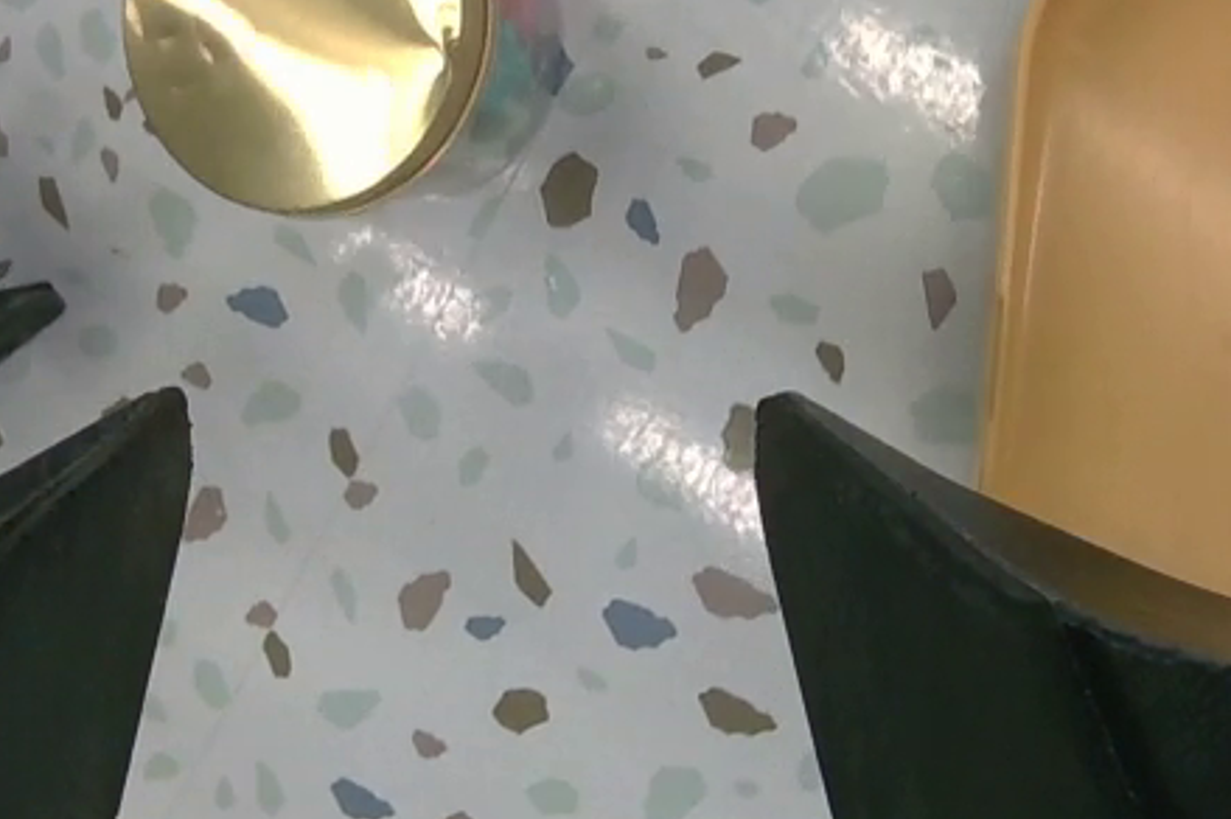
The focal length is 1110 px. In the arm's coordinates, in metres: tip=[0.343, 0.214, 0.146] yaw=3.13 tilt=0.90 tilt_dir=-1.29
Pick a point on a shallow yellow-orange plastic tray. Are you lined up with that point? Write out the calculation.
Shallow yellow-orange plastic tray: pixel (1170, 371)
Going straight down, the gripper lands at: (661, 338)
Offset right in the image: about 0.110 m
Offset up in the image: about -0.005 m
Image right, in the arm's axes = (cos(yaw), sin(yaw)) = (cos(3.13), sin(3.13)) = (-1.000, 0.012)
Image up, in the arm's axes = (-sin(yaw), cos(yaw)) = (-0.012, -1.000)
Move = offset right * image right + offset up * image up = 0.110 * (-1.000, 0.012) + (-0.005) * (-0.012, -1.000) = (-0.110, 0.006) m
Target = tip + move = (0.343, 0.214) + (-0.110, 0.006) = (0.233, 0.220) m
Distance to move = sqrt((-0.110)^2 + 0.006^2) = 0.110 m
Lined up (within 0.02 m)? 0.110 >= 0.02, so no
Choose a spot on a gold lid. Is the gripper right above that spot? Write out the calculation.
Gold lid: pixel (304, 21)
Going straight down, the gripper lands at: (661, 338)
Offset right in the image: about -0.061 m
Offset up in the image: about 0.069 m
Image right, in the arm's axes = (cos(yaw), sin(yaw)) = (cos(3.13), sin(3.13)) = (-1.000, 0.012)
Image up, in the arm's axes = (-sin(yaw), cos(yaw)) = (-0.012, -1.000)
Move = offset right * image right + offset up * image up = -0.061 * (-1.000, 0.012) + 0.069 * (-0.012, -1.000) = (0.060, -0.070) m
Target = tip + move = (0.343, 0.214) + (0.060, -0.070) = (0.403, 0.144) m
Distance to move = sqrt(0.060^2 + (-0.070)^2) = 0.092 m
Lined up (within 0.02 m)? 0.092 >= 0.02, so no
